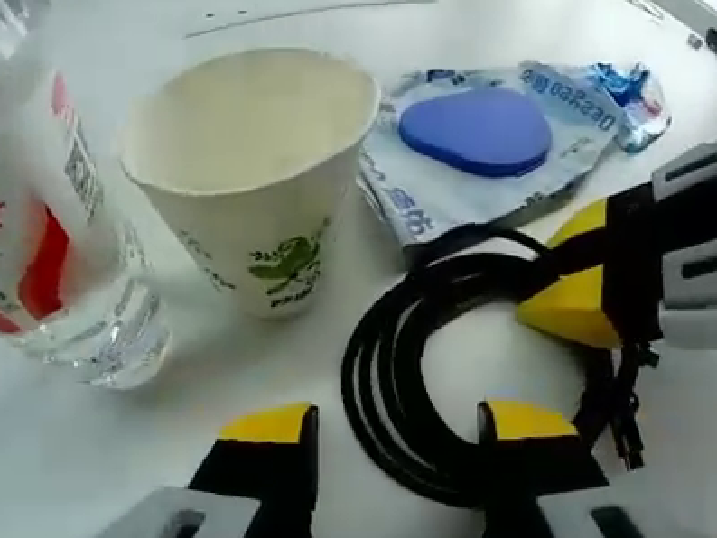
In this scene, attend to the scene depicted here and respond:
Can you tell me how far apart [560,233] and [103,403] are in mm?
206

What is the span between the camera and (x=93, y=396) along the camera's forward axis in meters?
0.122

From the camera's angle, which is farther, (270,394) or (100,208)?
(270,394)

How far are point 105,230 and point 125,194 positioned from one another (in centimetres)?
11.8

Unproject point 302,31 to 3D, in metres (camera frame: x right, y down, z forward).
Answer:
(-0.055, -0.206, 0.285)

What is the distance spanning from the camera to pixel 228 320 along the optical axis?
0.482 ft

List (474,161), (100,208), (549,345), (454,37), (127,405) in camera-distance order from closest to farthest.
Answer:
(100,208) → (127,405) → (549,345) → (474,161) → (454,37)

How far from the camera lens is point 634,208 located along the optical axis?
0.393 ft

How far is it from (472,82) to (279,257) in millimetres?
222

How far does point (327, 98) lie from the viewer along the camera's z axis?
4.57 inches

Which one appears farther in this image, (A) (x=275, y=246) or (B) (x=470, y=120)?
(B) (x=470, y=120)

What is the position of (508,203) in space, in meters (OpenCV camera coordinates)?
(0.076, -0.033, 0.179)

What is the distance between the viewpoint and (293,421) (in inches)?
3.92

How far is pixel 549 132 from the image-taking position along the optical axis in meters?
0.217

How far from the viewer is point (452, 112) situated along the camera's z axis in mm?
215

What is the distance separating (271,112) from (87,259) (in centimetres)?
7.8

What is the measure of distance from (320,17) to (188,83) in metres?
0.276

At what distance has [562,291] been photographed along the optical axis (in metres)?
0.127

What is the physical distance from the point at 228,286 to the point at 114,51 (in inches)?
12.62

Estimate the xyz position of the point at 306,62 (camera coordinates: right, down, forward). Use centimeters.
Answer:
(-1.9, -6.9, 11.4)

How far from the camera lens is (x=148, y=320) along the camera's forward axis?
0.115 meters

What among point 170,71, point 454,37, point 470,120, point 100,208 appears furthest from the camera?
point 454,37
